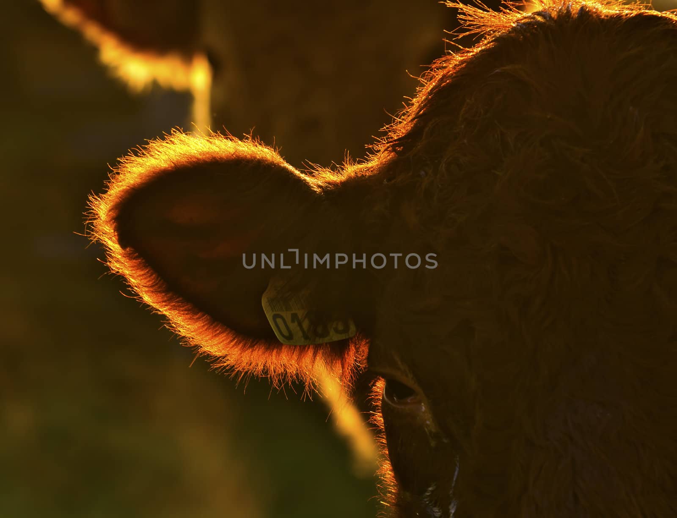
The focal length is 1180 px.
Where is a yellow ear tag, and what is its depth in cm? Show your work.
Location: (301, 320)
Opposite edges: (260, 301), (349, 337)
Size in the image = √((349 - 260)² + (337 - 301)²) = 96 px
Actual size ≈ 5.8 cm
Depth = focal length · actual size / size in the image = 1180 · 5.8 / 96 = 71.3 cm
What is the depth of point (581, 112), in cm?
64.0
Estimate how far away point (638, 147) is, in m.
0.625
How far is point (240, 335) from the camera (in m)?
0.741
